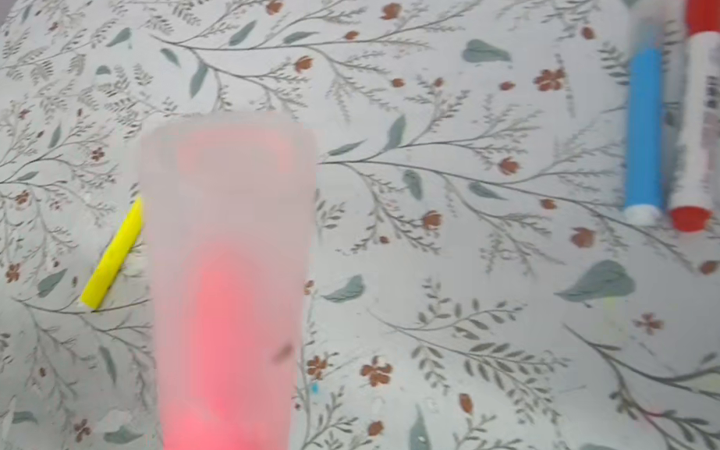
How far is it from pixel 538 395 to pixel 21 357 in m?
0.36

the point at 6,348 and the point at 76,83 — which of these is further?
the point at 76,83

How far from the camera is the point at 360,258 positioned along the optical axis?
345 mm

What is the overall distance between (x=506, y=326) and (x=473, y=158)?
101mm

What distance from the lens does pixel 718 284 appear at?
11.91 inches

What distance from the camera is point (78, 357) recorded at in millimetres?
359

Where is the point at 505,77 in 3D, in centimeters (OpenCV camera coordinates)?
(8.7, -8.9, 37.5)

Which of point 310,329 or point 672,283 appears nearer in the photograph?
point 672,283

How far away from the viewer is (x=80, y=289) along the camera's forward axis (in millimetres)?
383

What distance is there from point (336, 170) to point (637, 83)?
6.83 inches

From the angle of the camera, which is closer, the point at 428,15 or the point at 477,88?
the point at 477,88

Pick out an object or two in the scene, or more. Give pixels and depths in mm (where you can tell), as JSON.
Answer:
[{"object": "blue pen", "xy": [644, 121], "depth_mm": 329}, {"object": "pink-red pen", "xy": [221, 390]}, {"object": "yellow pen", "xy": [114, 259], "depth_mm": 375}, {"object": "translucent pen cap", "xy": [225, 195]}]

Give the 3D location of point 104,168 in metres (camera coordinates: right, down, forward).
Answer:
(-0.229, -0.047, 0.430)

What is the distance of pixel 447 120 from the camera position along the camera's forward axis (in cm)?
37.2

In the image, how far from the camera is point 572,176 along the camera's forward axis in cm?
33.8

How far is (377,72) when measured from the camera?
0.40 m

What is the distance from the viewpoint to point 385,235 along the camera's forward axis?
34.8 cm

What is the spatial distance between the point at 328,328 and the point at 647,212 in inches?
6.85
